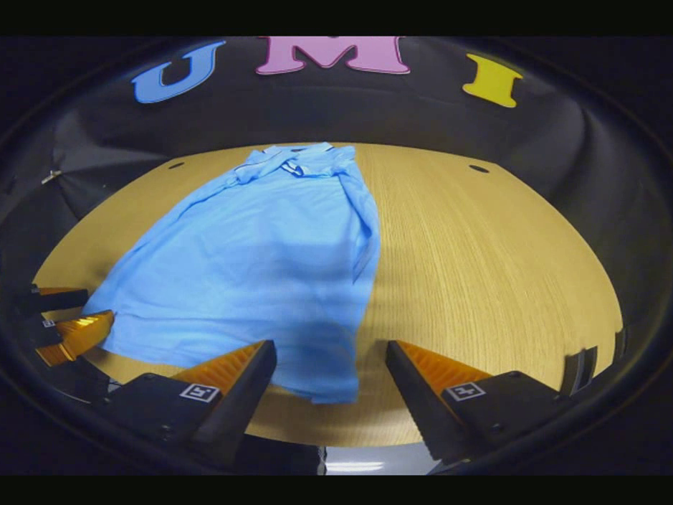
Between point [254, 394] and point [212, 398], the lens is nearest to point [212, 398].
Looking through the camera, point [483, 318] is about 16.1 centimetres away.
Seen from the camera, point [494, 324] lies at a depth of 15.3 centimetres.
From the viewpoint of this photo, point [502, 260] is 21.5 centimetres away.
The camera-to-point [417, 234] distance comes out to 24.7 centimetres.
